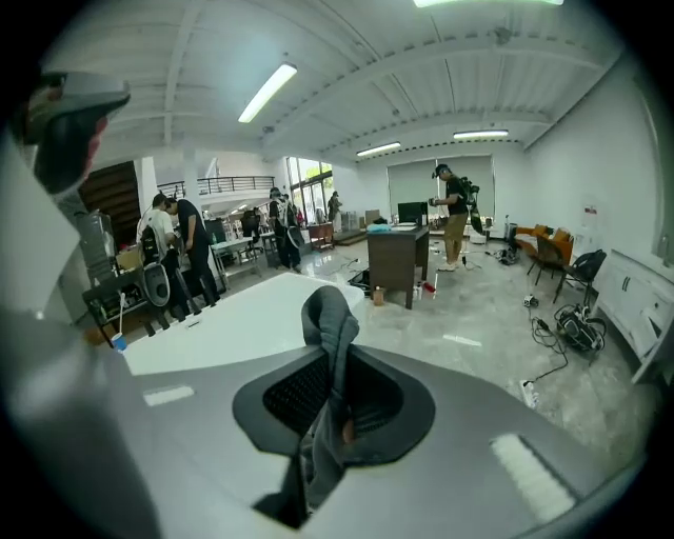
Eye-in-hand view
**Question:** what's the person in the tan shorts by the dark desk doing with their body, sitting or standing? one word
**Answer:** standing

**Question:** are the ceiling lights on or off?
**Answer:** switched on

**Question:** What's the distance from my viewpoint to the spot at (400, 264)? (in m)
**Answer:** 1.41

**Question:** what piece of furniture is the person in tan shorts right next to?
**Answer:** a dark desk

